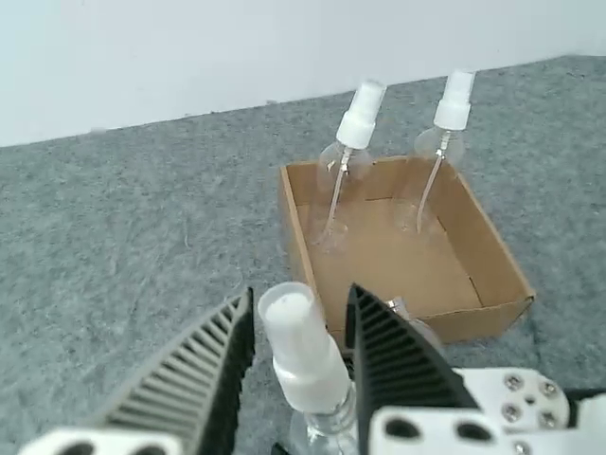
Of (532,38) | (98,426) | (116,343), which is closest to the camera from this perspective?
(98,426)

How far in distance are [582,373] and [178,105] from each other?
1.442 feet

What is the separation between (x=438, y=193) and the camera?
15.27 inches

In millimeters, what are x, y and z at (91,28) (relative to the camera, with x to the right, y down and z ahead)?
(-192, -184, 391)

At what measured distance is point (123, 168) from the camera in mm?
395

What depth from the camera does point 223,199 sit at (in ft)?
1.245

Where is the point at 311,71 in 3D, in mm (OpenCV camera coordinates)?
(12, -185, 500)

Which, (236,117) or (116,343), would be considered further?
(236,117)

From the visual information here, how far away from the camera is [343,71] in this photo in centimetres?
51.4

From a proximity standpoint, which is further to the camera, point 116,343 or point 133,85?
point 133,85

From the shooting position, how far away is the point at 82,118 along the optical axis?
17.43 inches

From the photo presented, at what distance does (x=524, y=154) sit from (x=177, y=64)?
37.1cm

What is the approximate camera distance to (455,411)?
0.077m

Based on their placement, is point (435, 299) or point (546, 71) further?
point (546, 71)

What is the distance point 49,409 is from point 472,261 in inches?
12.60

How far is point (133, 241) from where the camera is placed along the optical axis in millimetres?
345

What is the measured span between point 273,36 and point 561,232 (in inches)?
13.41

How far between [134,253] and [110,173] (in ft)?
0.320

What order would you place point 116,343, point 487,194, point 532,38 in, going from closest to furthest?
point 116,343 < point 487,194 < point 532,38

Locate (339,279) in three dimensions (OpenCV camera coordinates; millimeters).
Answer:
(31, 40, 349)

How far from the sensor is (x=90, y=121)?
1.467 feet

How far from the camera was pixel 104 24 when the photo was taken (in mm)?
393

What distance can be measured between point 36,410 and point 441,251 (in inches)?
12.58
